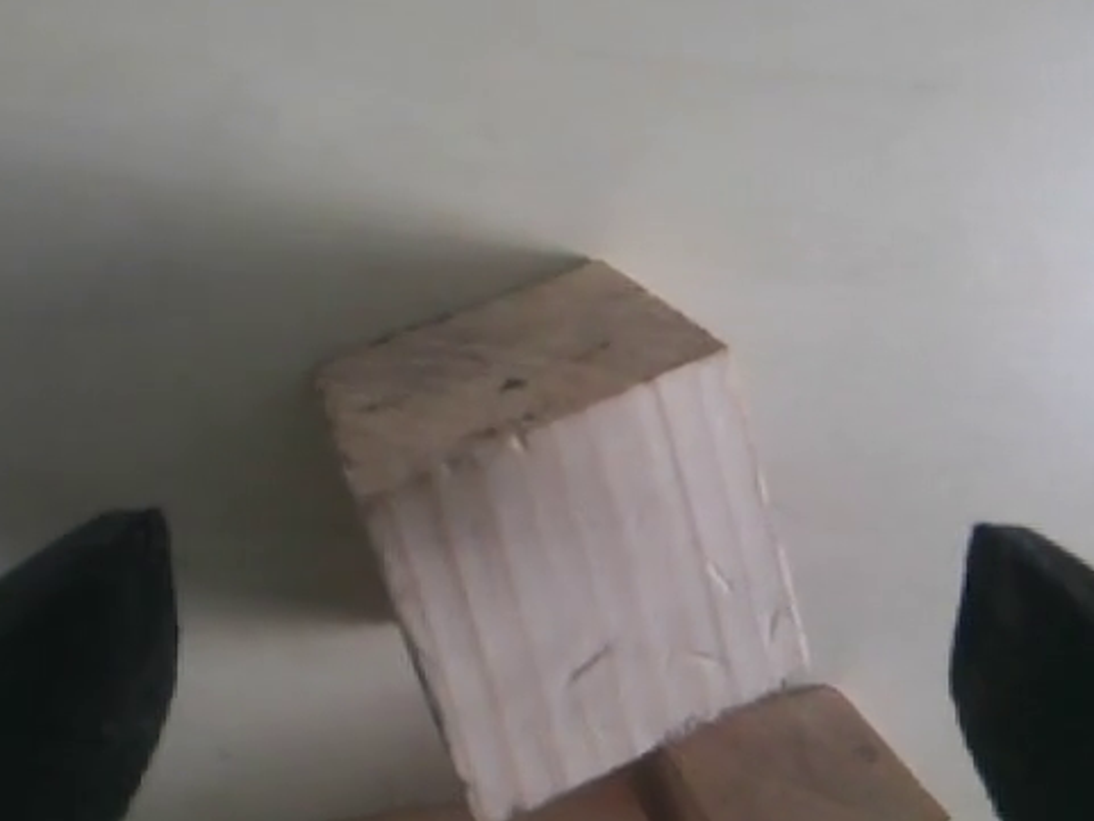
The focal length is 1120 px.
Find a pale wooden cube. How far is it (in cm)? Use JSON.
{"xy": [551, 460], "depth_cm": 13.5}
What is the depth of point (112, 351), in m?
0.162
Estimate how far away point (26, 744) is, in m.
0.090
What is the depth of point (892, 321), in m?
0.205
